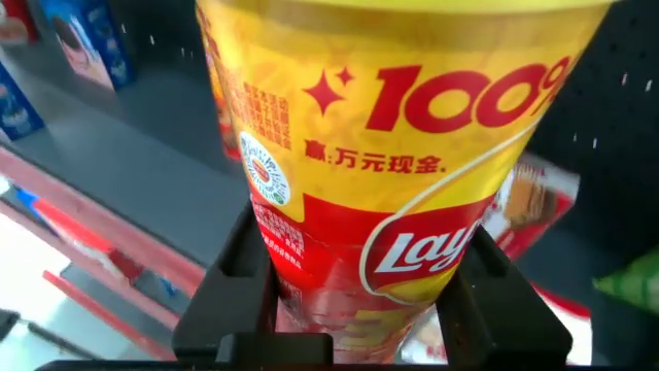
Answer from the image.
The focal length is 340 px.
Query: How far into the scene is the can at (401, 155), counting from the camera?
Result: ~50 mm
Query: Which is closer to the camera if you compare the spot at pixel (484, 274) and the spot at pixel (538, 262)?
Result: The spot at pixel (484, 274)
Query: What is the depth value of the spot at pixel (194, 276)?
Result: ~399 mm
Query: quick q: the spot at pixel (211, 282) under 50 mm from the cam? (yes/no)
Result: No
